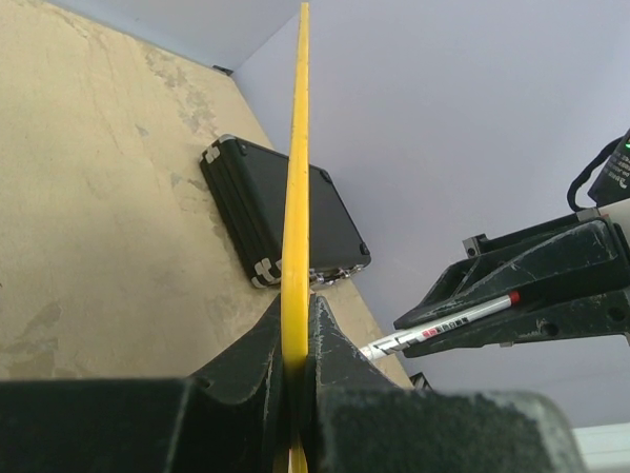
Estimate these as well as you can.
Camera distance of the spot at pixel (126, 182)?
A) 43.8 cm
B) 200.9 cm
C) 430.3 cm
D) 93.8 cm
A) 43.8 cm
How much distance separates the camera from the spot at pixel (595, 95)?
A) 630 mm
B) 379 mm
A) 630 mm
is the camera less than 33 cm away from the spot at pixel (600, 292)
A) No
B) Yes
B) Yes
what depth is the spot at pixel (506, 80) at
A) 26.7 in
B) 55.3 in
A) 26.7 in
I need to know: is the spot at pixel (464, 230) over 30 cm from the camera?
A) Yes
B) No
A) Yes
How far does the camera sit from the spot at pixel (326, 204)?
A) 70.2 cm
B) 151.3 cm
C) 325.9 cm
A) 70.2 cm
